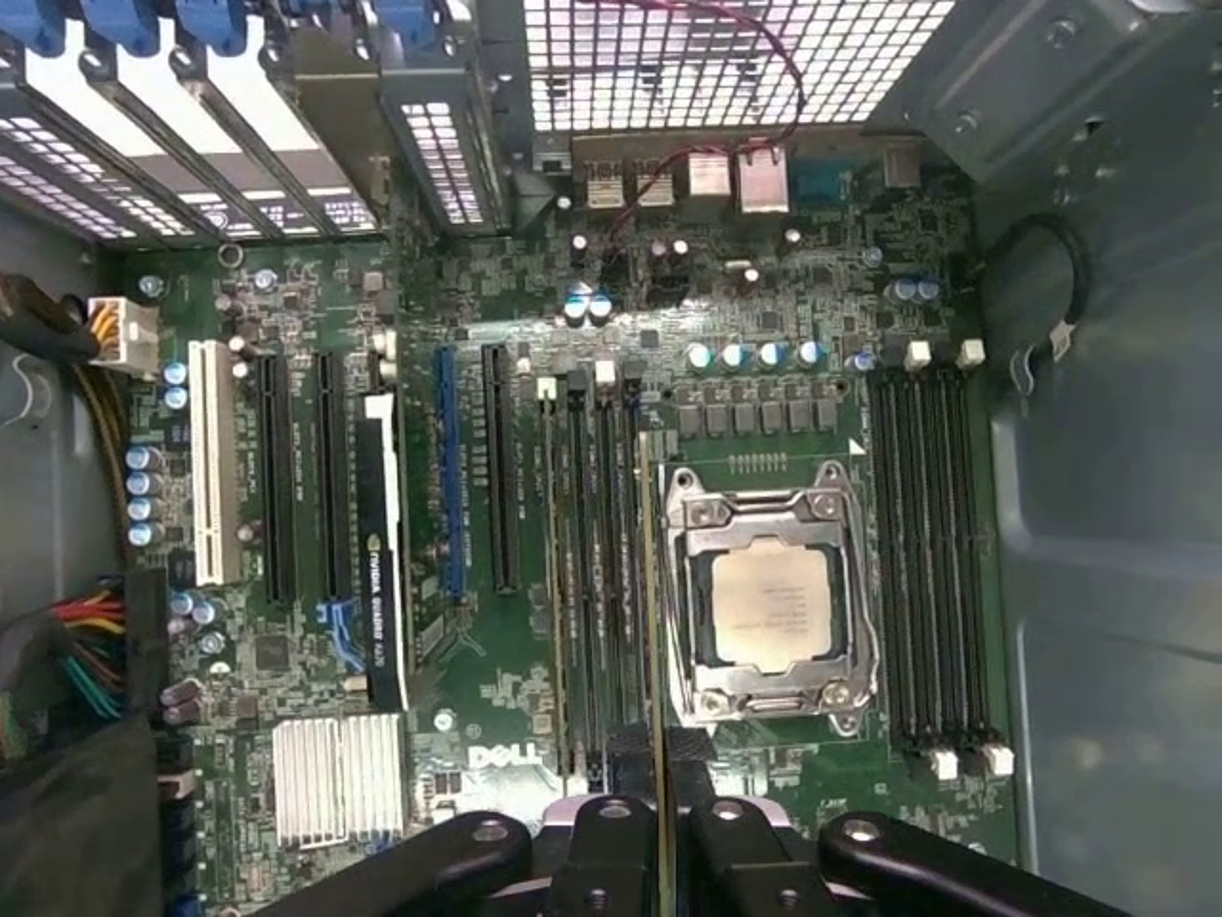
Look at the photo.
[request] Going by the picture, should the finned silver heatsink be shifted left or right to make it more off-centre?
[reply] left
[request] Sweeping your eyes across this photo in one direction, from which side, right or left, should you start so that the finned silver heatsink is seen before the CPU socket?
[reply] left
